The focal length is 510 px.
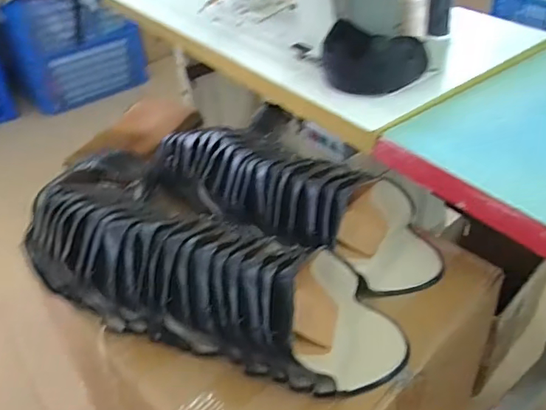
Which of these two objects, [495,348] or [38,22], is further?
[38,22]

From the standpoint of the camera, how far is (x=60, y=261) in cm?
74.6

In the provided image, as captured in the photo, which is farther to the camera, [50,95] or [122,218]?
[50,95]

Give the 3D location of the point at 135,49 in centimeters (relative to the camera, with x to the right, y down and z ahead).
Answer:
(-69.0, -78.1, 259.2)

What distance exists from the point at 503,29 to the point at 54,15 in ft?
6.152

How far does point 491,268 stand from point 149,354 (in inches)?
20.12

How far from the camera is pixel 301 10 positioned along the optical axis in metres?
1.060

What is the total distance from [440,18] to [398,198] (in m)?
0.469

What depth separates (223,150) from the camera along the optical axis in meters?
0.893

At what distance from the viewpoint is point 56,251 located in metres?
0.755

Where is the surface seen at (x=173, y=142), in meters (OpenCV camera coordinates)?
(-0.186, -0.119, 0.976)

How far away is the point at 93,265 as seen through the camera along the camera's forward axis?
720 mm

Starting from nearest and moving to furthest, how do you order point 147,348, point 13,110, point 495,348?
point 147,348
point 495,348
point 13,110

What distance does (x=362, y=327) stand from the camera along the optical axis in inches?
27.78

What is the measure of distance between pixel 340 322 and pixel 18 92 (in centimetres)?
228.5

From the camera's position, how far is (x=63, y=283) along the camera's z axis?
2.454ft

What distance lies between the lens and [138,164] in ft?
3.015

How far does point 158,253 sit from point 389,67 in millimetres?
536

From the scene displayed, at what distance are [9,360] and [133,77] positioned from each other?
65.88 inches

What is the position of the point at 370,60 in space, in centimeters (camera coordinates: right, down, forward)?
(17.5, -25.8, 90.2)

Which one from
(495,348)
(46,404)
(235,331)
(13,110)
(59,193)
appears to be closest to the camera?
(235,331)

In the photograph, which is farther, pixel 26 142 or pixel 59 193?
pixel 26 142

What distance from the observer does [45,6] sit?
7.367 ft
